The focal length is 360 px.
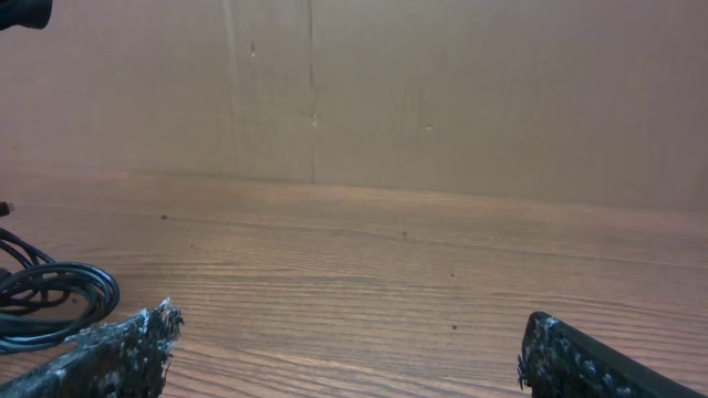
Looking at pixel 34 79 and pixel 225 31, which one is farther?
pixel 34 79

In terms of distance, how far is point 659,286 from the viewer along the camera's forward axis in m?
0.393

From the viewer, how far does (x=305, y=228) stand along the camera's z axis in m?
0.511

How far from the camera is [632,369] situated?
64mm

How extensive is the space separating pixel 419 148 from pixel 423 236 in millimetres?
176

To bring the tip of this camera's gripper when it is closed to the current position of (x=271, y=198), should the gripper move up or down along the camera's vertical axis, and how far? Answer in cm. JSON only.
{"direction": "up", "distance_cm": 3.2}

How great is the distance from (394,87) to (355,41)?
0.093 metres

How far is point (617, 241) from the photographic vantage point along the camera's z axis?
47.6 centimetres

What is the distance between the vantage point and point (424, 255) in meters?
0.449

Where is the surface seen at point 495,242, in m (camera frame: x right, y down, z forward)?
(0.191, 0.061, 0.476)

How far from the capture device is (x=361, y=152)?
2.046 ft

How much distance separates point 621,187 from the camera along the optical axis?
0.571 metres

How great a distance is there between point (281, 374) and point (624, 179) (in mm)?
589

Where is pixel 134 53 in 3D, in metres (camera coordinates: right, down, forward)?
(-0.380, -0.252, 0.624)

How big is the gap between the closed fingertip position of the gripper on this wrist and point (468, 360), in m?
0.257

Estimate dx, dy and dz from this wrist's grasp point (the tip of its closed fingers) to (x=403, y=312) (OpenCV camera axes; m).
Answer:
(0.053, 0.081, 0.265)

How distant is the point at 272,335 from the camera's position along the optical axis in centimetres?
33.2

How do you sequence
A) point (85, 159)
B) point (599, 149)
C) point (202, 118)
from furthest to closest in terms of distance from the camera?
point (85, 159) > point (202, 118) > point (599, 149)

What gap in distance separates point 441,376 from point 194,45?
61.0 centimetres

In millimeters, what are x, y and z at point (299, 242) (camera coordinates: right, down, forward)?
(-69, 61, 477)

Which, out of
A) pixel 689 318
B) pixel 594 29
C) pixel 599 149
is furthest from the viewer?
pixel 599 149

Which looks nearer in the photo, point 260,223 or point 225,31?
point 260,223

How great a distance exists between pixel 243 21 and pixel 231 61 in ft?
0.219

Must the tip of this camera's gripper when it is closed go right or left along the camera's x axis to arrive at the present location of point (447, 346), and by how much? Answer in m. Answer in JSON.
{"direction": "right", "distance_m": 0.086}

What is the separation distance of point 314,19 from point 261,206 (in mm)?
304

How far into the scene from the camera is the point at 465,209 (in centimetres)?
56.4

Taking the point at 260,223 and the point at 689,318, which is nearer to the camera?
the point at 689,318
